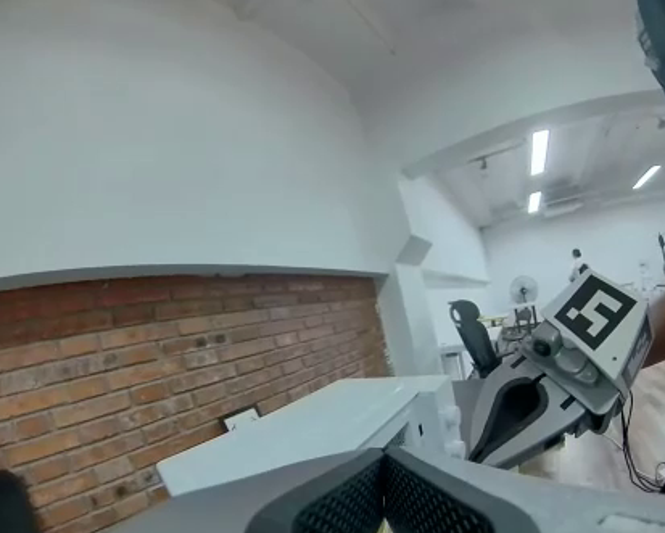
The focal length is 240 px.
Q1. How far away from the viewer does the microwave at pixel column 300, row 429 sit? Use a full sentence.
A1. The camera sees the microwave at pixel column 300, row 429 at a depth of 330 mm.

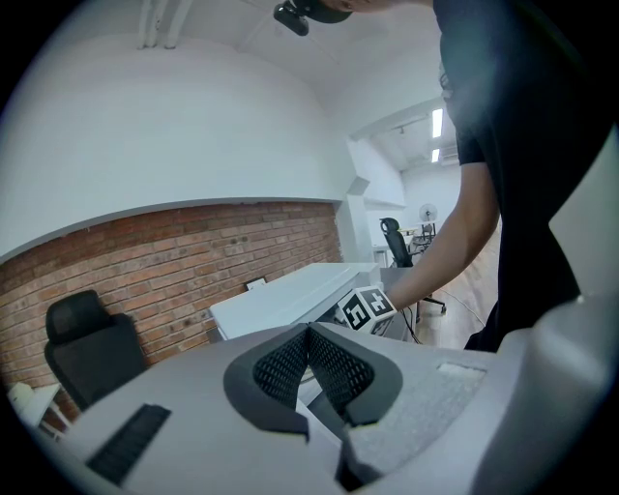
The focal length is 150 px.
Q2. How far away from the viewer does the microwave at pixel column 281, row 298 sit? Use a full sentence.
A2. The camera sees the microwave at pixel column 281, row 298 at a depth of 347 mm.

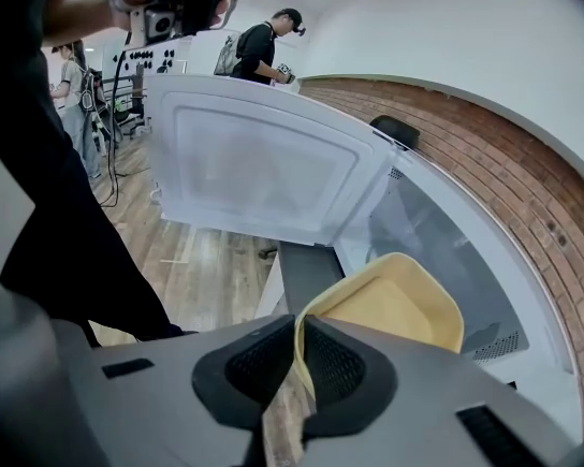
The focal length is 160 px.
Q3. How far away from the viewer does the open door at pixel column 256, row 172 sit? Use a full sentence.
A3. The camera sees the open door at pixel column 256, row 172 at a depth of 219 mm.

